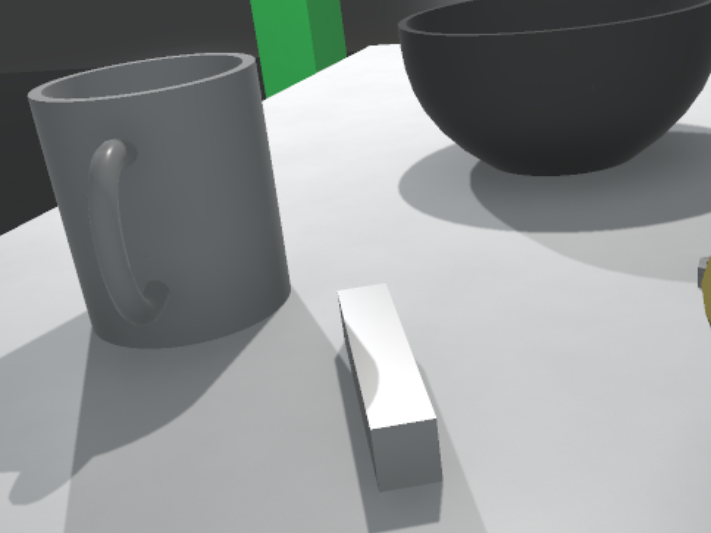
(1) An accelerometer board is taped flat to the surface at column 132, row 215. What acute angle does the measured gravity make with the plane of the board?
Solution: 1°
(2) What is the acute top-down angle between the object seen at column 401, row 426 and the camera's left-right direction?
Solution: 84°
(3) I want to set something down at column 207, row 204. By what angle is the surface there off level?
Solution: 89°
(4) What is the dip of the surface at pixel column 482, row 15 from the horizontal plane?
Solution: 87°
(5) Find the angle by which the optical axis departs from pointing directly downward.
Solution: 68°
